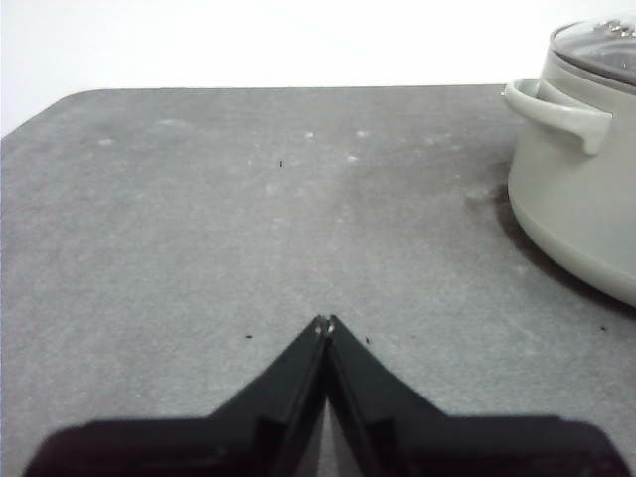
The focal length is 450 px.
gripper lateral delta to the pot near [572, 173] (metres)	0.150 to the right
the pot offset from the gripper tips along pointing direction (metres)	0.156
the pot vert. offset from the tool axis, wrist cam (metres)	0.013 up
